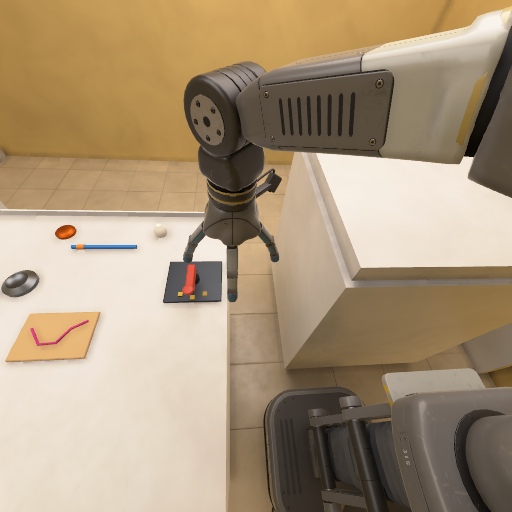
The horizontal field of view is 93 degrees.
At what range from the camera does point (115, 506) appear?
0.404 metres

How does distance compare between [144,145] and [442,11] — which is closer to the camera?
[442,11]

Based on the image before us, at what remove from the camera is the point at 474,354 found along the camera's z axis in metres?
1.458

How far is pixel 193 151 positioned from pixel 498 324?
2537 millimetres

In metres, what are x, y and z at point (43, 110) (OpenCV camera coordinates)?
(-1.808, -1.238, 2.057)

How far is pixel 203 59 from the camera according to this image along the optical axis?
1.853 m

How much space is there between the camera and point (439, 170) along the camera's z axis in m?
0.874

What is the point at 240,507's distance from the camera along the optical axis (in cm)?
102.9

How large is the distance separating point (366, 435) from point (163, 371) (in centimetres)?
48.5

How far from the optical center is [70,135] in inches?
87.94

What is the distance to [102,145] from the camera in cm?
232.6

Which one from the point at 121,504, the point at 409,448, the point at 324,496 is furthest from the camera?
the point at 324,496

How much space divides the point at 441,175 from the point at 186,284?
936mm

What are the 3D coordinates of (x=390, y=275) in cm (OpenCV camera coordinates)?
(34.4, 5.0, 61.7)

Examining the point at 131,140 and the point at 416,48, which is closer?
the point at 416,48

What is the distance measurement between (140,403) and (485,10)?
258.7cm

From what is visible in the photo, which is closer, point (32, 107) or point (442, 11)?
point (442, 11)

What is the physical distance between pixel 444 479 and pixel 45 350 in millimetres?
737

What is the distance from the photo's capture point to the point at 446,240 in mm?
658

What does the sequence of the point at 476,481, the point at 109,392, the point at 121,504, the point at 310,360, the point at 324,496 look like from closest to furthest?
the point at 476,481 < the point at 121,504 < the point at 109,392 < the point at 324,496 < the point at 310,360

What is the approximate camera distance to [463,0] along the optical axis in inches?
62.63

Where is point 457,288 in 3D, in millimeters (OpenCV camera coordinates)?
(548, 88, 658)

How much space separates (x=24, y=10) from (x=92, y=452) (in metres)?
2.587
